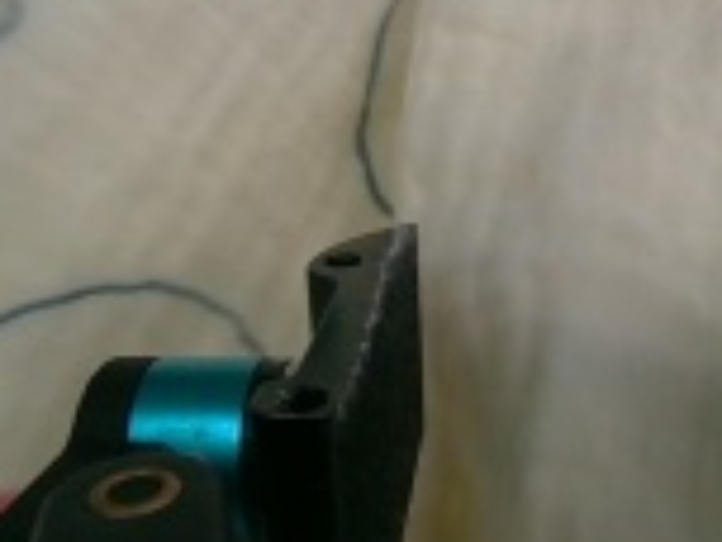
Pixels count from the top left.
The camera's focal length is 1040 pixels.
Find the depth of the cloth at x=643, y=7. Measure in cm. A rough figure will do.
Approximately 16cm

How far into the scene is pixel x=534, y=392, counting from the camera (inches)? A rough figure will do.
Approximately 5in

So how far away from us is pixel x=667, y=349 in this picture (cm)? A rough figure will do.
Approximately 12cm

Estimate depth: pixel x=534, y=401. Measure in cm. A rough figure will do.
Approximately 12cm

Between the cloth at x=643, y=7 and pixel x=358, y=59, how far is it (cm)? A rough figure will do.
Approximately 5cm

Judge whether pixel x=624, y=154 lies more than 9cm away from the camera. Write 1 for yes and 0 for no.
1

